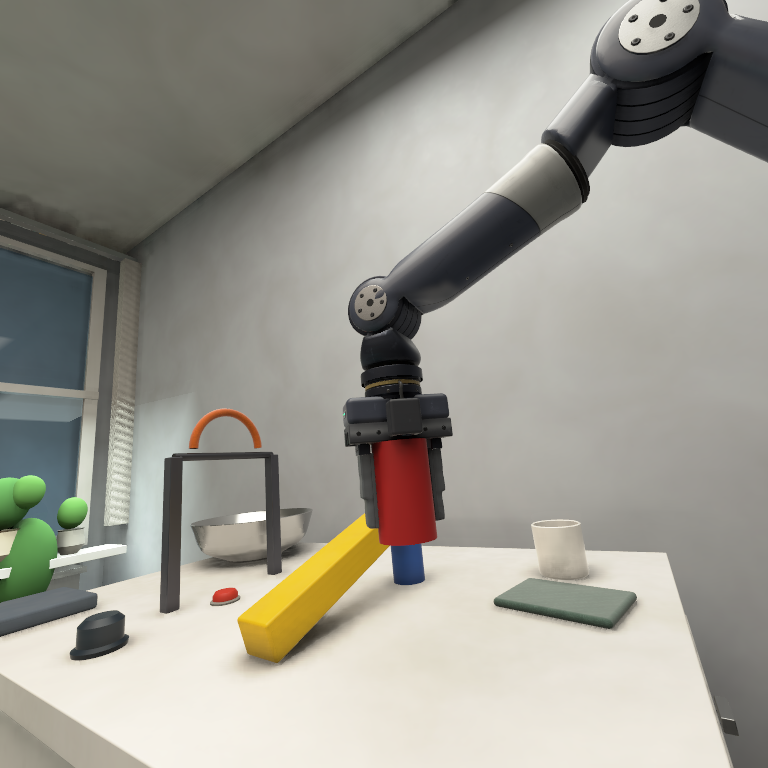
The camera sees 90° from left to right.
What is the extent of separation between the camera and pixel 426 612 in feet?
1.84

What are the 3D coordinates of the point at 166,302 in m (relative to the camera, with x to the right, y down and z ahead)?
(-1.334, -0.500, 2.341)

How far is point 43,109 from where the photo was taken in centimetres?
169.4

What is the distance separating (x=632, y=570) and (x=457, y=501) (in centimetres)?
55.7

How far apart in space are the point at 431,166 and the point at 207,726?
1.57 m

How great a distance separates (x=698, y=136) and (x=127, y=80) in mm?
2087

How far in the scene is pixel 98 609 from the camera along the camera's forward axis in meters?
0.73

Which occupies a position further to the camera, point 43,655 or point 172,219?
point 172,219

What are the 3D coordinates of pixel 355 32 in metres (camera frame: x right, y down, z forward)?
(-0.113, -1.391, 1.510)

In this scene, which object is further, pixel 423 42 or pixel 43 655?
pixel 423 42

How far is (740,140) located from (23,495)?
8.274 ft

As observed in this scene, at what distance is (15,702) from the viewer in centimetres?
45.7

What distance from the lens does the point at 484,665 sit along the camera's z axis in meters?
0.40

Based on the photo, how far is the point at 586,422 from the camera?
1.02 m

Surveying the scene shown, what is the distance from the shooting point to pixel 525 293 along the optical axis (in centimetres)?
115.2

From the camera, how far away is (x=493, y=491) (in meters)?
1.12

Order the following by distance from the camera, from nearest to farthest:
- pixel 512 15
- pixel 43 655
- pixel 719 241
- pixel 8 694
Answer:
pixel 8 694 → pixel 43 655 → pixel 719 241 → pixel 512 15

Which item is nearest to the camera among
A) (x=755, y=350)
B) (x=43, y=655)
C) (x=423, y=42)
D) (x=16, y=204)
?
(x=43, y=655)

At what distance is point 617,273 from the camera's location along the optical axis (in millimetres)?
1025

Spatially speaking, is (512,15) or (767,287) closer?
(767,287)

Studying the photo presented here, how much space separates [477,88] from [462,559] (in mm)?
1517

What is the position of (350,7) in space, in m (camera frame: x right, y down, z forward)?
(-0.125, -1.408, 1.428)

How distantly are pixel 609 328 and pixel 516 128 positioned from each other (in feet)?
2.42
